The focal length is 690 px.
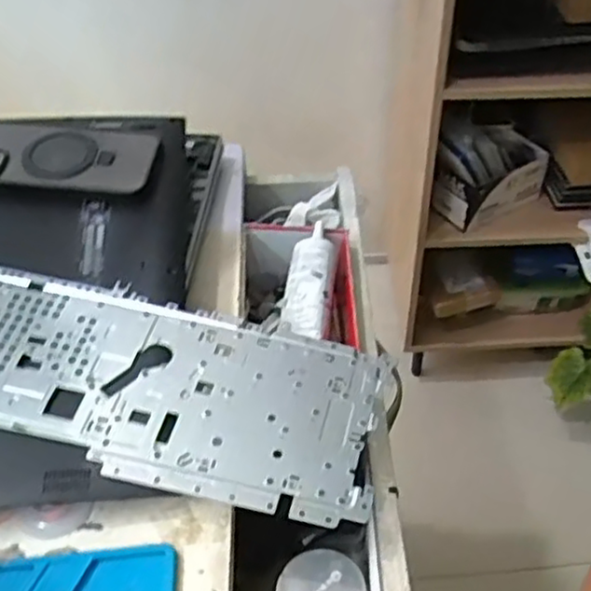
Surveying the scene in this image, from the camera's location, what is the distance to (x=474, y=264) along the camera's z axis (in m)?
1.342

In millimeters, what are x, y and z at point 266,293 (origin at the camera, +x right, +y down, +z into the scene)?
(-25, 0, 647)

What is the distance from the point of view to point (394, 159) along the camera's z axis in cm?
165.0

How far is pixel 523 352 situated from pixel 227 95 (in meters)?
0.849

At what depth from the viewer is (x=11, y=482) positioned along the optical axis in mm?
410

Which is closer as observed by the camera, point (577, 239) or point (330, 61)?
point (577, 239)

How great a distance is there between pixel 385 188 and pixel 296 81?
343 millimetres

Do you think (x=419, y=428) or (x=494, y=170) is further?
(x=419, y=428)

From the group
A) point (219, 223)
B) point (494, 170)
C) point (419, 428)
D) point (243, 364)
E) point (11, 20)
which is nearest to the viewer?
point (243, 364)

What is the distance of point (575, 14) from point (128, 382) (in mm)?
967

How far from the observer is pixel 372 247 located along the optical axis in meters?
1.770

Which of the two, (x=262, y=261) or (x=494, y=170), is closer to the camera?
(x=262, y=261)

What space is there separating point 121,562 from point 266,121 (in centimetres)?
134.8

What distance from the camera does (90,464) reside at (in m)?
0.412

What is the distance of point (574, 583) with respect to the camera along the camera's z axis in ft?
3.492

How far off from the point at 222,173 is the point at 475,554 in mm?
784

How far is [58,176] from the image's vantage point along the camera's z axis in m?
0.578

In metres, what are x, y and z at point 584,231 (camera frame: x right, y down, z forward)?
(0.497, -0.107, 1.169)

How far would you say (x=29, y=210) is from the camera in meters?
0.565

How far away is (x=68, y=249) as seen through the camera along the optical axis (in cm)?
53.6

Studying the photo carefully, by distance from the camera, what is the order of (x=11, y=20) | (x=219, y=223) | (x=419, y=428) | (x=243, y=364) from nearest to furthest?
(x=243, y=364), (x=219, y=223), (x=419, y=428), (x=11, y=20)

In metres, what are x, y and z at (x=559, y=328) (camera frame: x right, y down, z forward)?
(0.533, 0.068, 1.355)

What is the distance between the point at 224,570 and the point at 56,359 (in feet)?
0.583
